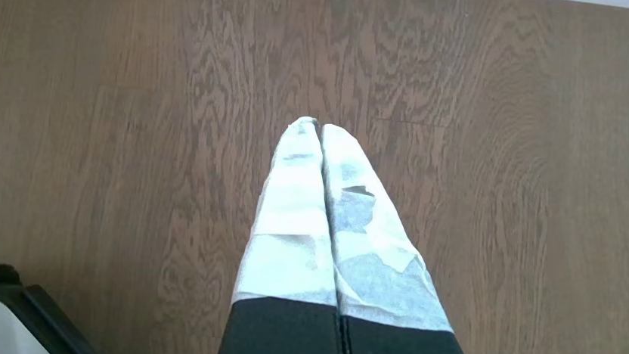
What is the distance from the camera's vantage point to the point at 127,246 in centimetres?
64.6

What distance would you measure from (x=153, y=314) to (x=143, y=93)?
0.309m

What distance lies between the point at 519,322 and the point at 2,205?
73.8 cm

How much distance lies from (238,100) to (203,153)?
9.3 centimetres

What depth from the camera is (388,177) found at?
2.305 ft

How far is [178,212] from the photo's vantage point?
2.168 ft

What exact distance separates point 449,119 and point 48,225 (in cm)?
58.9

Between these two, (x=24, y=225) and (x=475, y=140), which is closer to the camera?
(x=24, y=225)

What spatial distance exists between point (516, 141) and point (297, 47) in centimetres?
35.2

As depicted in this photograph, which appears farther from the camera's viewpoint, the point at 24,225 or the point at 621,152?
the point at 621,152

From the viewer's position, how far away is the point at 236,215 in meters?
0.671

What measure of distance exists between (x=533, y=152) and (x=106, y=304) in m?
0.644

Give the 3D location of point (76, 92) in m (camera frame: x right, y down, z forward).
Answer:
(-0.341, -0.121, 0.662)

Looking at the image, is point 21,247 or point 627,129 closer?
point 21,247

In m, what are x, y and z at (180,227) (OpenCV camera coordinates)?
(-0.186, 0.069, 0.658)

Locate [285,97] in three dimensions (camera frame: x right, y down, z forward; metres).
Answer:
(-0.043, -0.115, 0.700)

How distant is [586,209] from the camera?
73.9 centimetres

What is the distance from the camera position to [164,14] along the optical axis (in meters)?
0.692

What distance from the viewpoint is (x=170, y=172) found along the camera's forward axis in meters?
0.666

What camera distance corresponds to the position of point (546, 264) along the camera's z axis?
0.722m

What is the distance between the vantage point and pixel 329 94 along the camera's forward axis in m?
0.709
